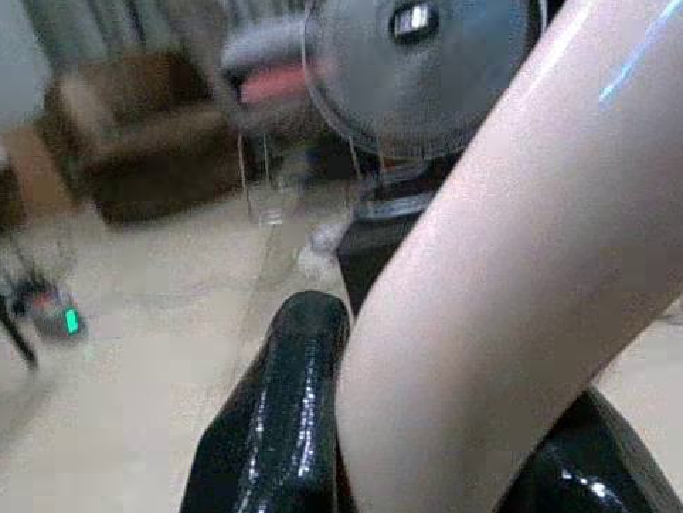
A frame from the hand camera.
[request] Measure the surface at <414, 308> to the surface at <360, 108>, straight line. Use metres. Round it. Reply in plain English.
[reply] A straight line from the surface at <414, 308> to the surface at <360, 108> would be 0.97 m long.
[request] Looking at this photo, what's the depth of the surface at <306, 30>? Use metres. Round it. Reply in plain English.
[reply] From where the picture was taken, the surface at <306, 30> is about 0.99 m away.
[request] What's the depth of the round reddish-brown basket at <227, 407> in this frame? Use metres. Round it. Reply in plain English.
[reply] I can't tell, because I don't see any round reddish-brown basket.
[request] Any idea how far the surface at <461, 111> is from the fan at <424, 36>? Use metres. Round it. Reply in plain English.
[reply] The vector from the surface at <461, 111> to the fan at <424, 36> has a length of 0.14 m.
